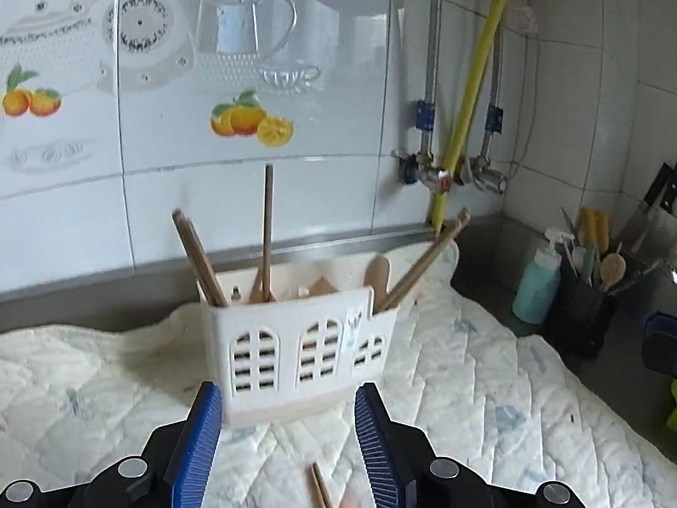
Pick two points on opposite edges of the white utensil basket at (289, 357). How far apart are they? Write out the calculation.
Physical span ≈ 15.4 cm
Edge pixels: (292, 264), (313, 412)
Span in the image = √((313 − 292)² + (412 − 264)²) = 149 px
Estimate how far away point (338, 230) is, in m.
0.533
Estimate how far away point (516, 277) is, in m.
0.648
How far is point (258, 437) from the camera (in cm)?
36.6
